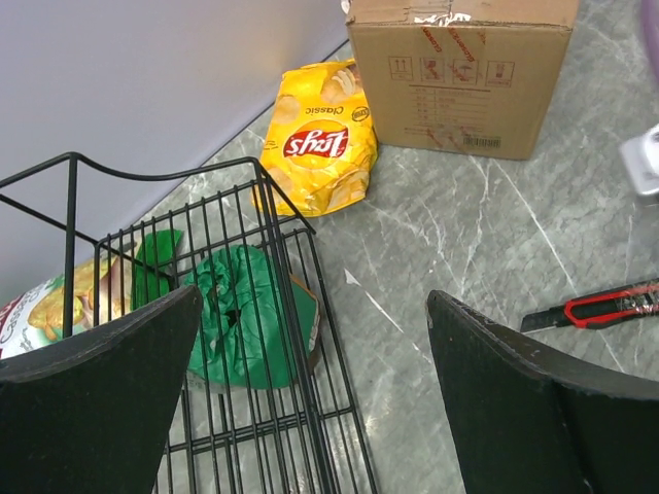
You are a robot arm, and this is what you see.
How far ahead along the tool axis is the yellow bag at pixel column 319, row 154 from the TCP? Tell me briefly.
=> 33.4 cm more.
